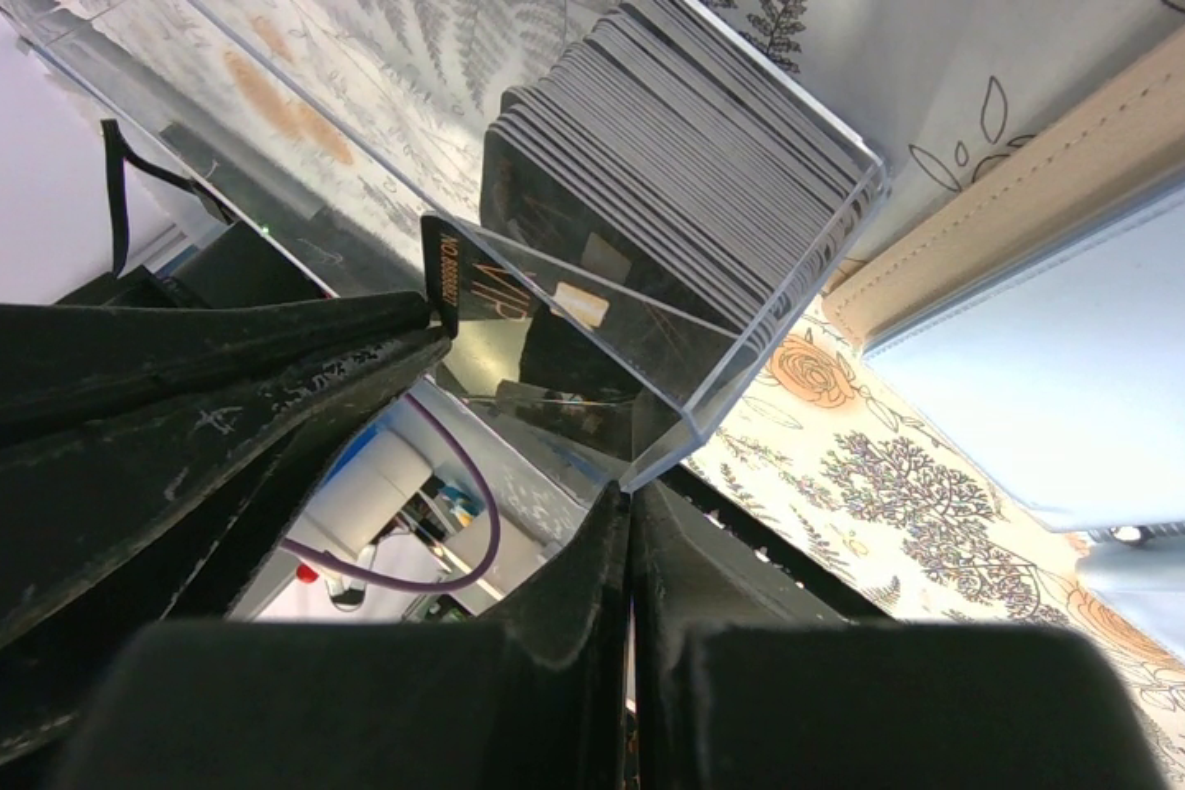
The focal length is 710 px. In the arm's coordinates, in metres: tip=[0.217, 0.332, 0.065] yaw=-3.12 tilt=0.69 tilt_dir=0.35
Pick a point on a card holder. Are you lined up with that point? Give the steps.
Card holder: at (1119, 313)
Spot straight below the gripper: (788, 304)
Error right in the picture ≈ 0.053 m
Error up in the picture ≈ 0.053 m
Picture right, in the arm's axes = (cos(yaw), sin(yaw)) = (cos(-3.12), sin(-3.12)) = (-1.000, -0.022)
Picture up, in the arm's axes = (-sin(yaw), cos(yaw)) = (0.022, -1.000)
Move = error right * picture right + error up * picture up = 0.053 * (-1.000, -0.022) + 0.053 * (0.022, -1.000) = (-0.052, -0.054) m
Goal = tip + move = (0.217, 0.332) + (-0.052, -0.054) = (0.165, 0.278) m
Distance to move = sqrt((-0.052)^2 + (-0.054)^2) = 0.075 m
Lined up (within 0.02 m)? 0.075 >= 0.02, so no
